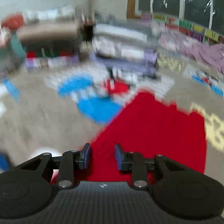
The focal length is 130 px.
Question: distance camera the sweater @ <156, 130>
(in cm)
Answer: About 19.9 cm from the camera.

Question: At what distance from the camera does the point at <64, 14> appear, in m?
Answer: Somewhere near 0.335 m.

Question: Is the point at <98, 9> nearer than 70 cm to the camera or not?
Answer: no

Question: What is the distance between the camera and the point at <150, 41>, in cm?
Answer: I'd say 39.2 cm.

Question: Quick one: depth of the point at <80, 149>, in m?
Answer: Roughly 0.180 m from the viewpoint.

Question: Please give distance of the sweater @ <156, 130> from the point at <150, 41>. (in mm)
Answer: Looks like 347 mm.

